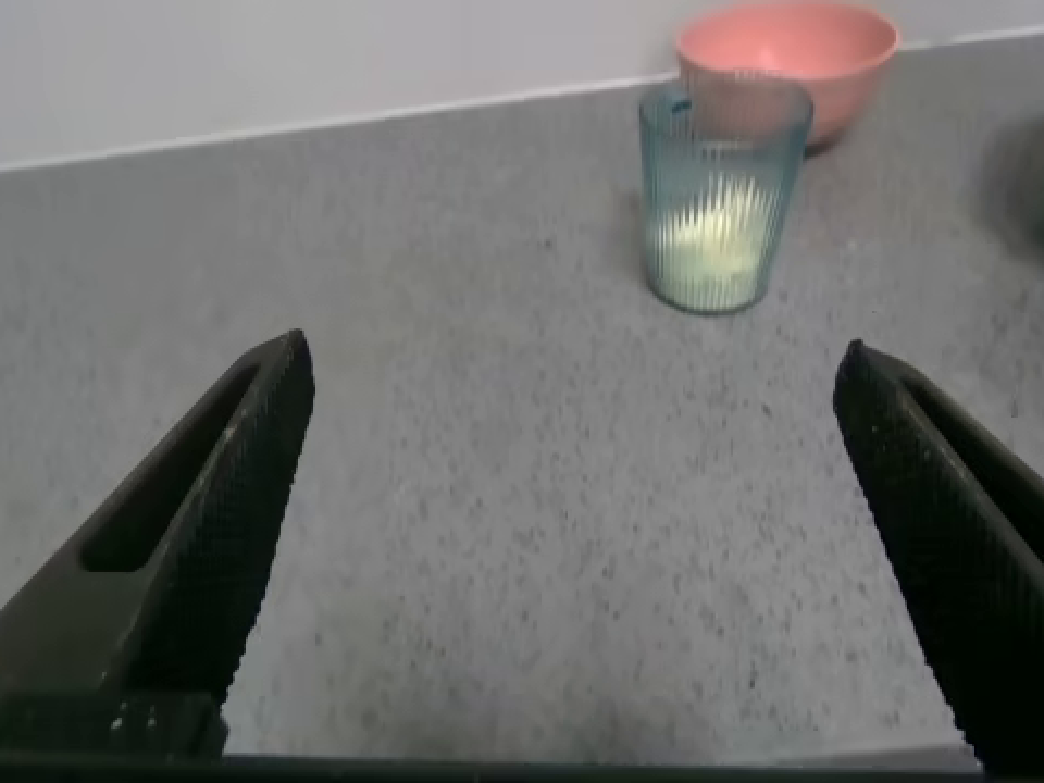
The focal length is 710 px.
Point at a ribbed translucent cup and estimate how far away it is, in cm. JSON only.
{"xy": [725, 122], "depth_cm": 39.0}
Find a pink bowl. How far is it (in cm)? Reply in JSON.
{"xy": [816, 42], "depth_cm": 52.3}
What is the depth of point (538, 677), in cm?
26.7
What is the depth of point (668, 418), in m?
0.35
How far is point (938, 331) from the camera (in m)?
0.37
